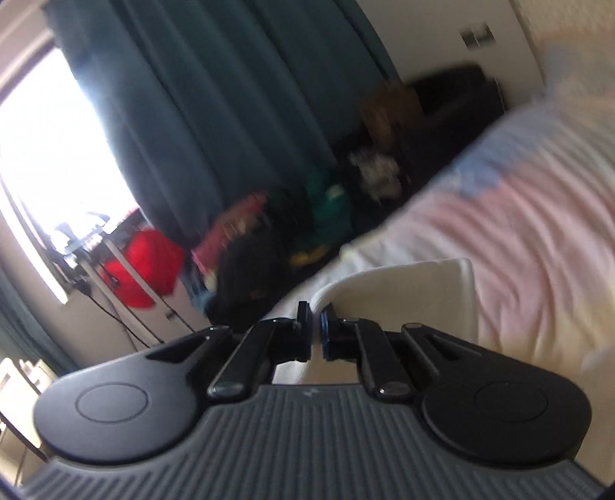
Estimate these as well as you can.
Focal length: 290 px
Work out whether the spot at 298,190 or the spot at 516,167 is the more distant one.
the spot at 298,190
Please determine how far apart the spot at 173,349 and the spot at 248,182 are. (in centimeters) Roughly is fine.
approx. 137cm
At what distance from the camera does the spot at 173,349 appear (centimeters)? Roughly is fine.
approx. 7cm
